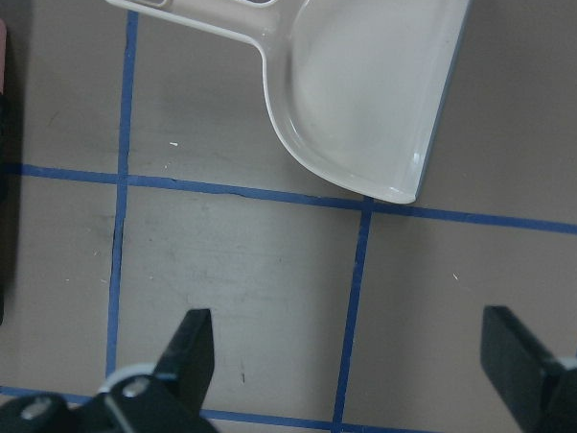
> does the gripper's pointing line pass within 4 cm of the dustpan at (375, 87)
no
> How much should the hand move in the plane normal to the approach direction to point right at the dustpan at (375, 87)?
right: 3.9 cm / up: 8.8 cm
